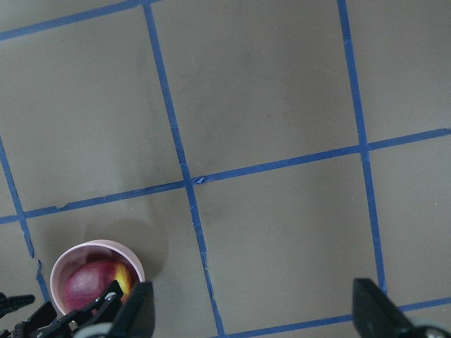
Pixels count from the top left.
In the left-right direction, the apple is displaced from the claw by 0.190 m left.
The axial distance from the jaws to the apple is 0.239 m.
